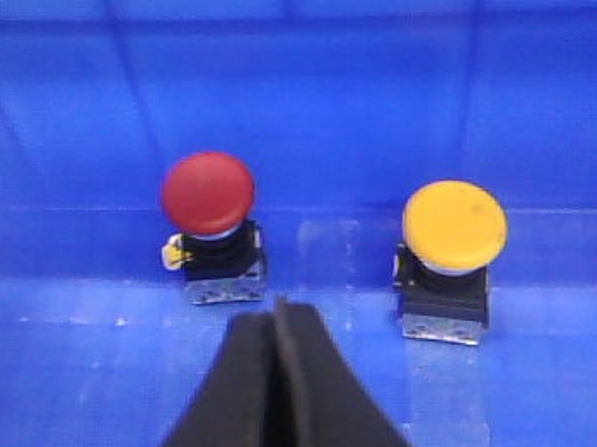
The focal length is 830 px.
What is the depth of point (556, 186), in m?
0.373
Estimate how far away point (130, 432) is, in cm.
34.7
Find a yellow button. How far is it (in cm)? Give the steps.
Pixel: (456, 222)
Endpoints: (403, 226), (505, 226)
Span in the image = 505 - 403 = 102 px
Physical span ≈ 3.7 cm
Distance from the camera = focal length × physical span / span in the image = 830 × 3.7 / 102 = 30.1 cm
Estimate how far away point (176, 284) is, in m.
0.386
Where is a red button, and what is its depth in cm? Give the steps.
Pixel: (208, 186)
Endpoints: (162, 193), (253, 193)
Span in the image = 253 - 162 = 91 px
Physical span ≈ 3.6 cm
Distance from the camera = focal length × physical span / span in the image = 830 × 3.6 / 91 = 32.8 cm
